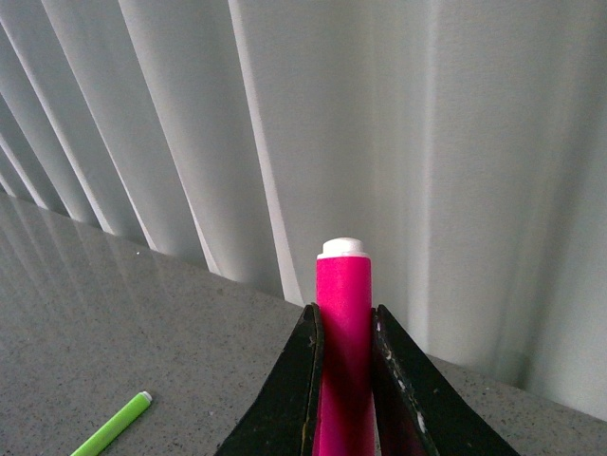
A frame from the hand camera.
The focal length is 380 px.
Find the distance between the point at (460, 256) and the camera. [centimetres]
30.6 centimetres
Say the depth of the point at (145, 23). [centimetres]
37.3 centimetres
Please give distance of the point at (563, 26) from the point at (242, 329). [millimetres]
405 millimetres
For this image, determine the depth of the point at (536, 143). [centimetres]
26.3 centimetres
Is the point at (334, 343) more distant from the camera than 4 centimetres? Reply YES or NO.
YES
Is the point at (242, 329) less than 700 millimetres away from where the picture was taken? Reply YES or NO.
YES
